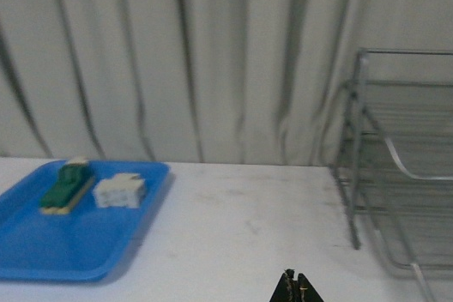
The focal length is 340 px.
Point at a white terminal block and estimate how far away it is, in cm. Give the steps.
Position in the image: (124, 190)
Endpoints: (93, 190), (145, 190)
Size in pixels = 145 - 93 = 52 px
Actual size ≈ 8.6 cm
Depth = focal length × actual size / size in pixels = 340 × 8.6 / 52 = 56.2 cm
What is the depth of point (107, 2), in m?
0.540
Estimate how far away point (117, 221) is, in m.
0.563
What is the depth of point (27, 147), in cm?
72.4
